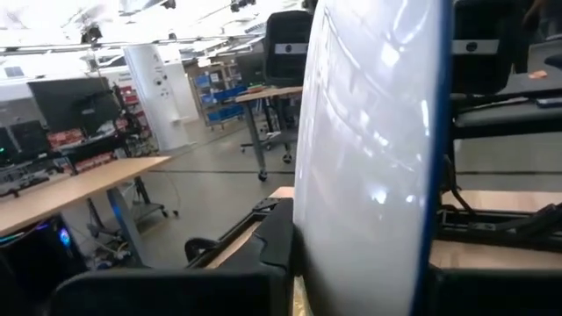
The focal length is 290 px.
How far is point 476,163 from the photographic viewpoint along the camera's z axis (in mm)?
2563

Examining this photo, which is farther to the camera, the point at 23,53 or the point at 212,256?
the point at 23,53

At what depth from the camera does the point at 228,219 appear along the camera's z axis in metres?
2.62

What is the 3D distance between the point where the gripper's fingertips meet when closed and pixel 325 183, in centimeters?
3.8

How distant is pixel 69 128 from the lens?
7.886 feet

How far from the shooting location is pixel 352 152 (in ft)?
0.22

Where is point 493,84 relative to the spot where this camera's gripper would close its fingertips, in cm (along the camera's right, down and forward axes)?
(13.5, -7.2, 8.5)

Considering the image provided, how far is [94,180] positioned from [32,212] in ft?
1.36

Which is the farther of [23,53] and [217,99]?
[217,99]

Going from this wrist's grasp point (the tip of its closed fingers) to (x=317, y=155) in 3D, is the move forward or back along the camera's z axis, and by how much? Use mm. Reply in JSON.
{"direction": "back", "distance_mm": 31}

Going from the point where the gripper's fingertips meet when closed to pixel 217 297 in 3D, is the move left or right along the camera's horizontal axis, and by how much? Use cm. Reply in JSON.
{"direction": "left", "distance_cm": 1.8}

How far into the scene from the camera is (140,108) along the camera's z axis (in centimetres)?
485.6

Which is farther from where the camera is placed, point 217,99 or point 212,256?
point 217,99

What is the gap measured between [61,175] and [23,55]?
2.98 m

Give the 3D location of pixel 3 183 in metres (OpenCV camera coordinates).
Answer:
(-1.933, 0.153, 1.941)

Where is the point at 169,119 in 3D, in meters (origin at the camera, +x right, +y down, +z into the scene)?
(-2.057, -0.741, 5.133)

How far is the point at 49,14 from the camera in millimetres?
4011

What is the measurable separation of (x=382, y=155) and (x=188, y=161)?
514.1 cm

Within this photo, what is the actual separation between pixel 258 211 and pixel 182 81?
17.105 feet

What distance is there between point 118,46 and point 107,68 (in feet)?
1.31

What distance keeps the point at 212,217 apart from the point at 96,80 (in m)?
1.65

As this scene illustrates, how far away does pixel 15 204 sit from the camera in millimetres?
1654

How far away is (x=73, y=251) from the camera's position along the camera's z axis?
2.15 meters

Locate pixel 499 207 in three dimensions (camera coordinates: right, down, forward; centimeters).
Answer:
(38.4, 8.4, 50.1)

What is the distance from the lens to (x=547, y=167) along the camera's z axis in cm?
222.8

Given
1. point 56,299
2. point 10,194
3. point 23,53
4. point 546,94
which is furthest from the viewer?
point 23,53

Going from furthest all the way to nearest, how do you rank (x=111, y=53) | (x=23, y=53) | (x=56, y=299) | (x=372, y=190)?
(x=111, y=53) → (x=23, y=53) → (x=372, y=190) → (x=56, y=299)
